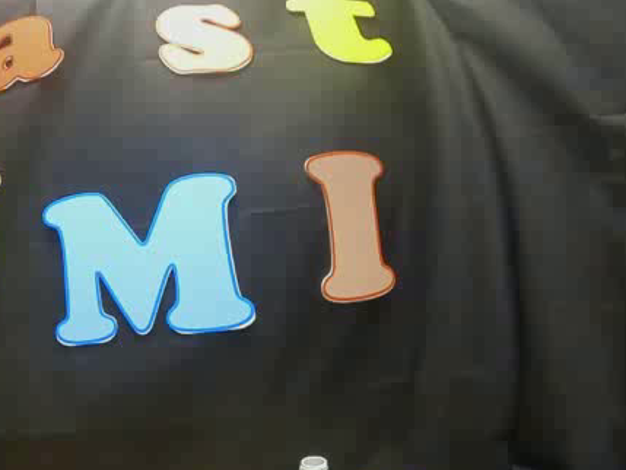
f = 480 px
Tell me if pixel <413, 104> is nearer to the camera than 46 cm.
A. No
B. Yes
A
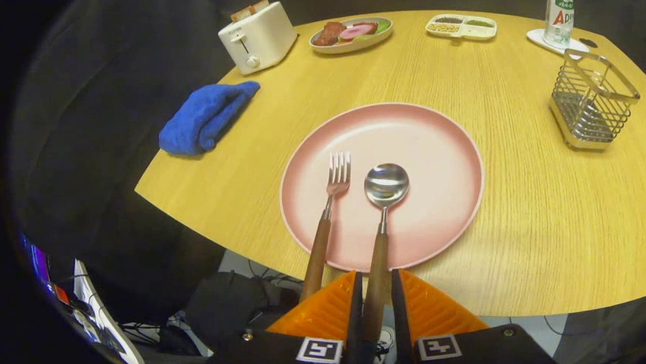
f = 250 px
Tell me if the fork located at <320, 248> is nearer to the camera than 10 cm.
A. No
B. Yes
A
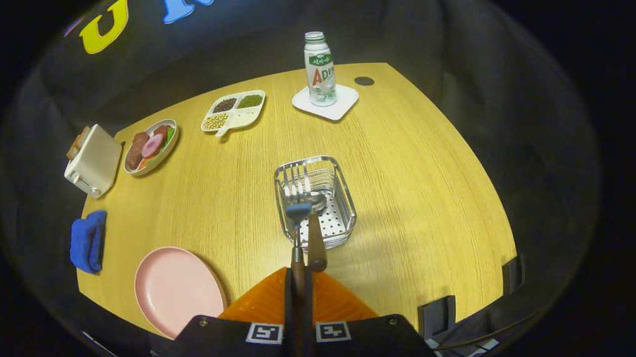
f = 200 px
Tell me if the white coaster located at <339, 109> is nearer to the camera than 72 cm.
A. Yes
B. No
A
